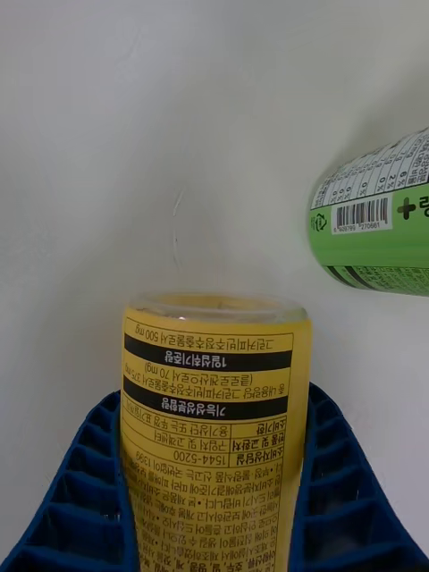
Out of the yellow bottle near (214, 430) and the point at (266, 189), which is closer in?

The yellow bottle near (214, 430).

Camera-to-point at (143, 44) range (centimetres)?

14.3cm.

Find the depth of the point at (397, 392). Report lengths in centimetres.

19.4cm.

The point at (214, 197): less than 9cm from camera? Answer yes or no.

No.

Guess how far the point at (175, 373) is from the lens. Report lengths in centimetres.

9.8cm.

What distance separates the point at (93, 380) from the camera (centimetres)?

14.7cm.

